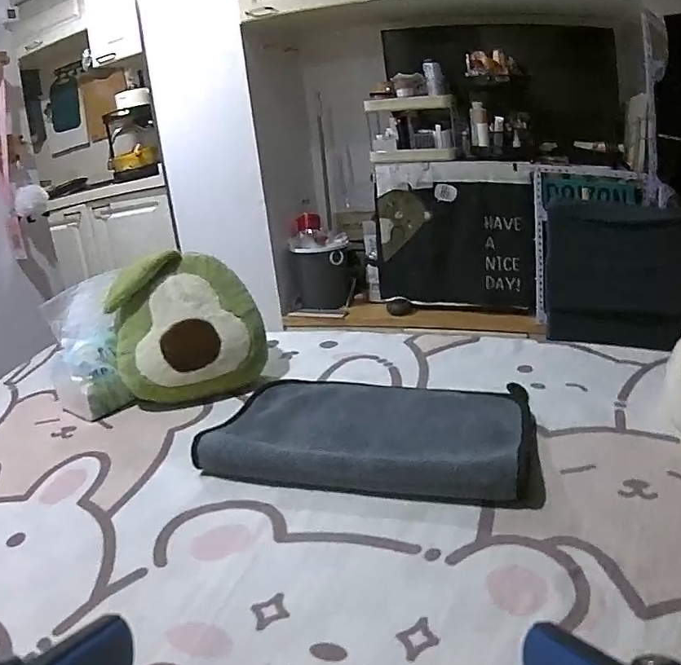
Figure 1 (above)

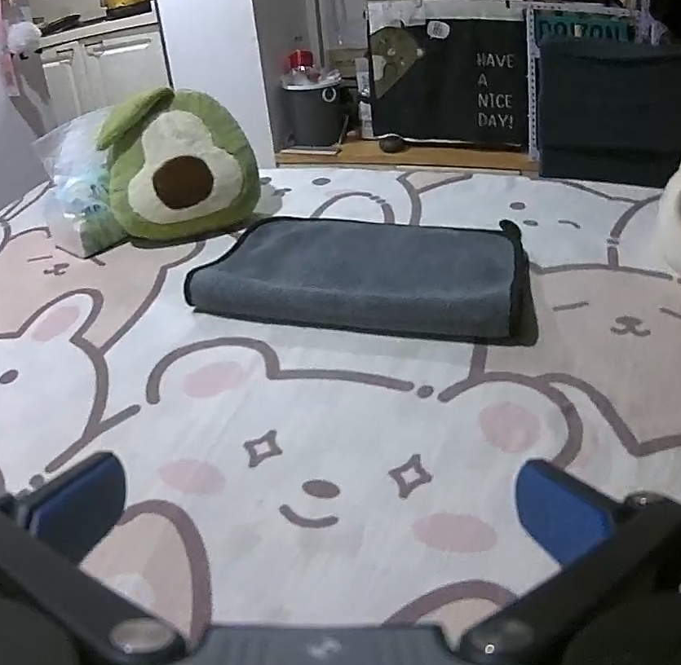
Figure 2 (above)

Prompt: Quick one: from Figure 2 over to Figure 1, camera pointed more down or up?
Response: up

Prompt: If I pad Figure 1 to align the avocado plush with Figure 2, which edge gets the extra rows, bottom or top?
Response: bottom

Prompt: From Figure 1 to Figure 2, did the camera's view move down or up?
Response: down

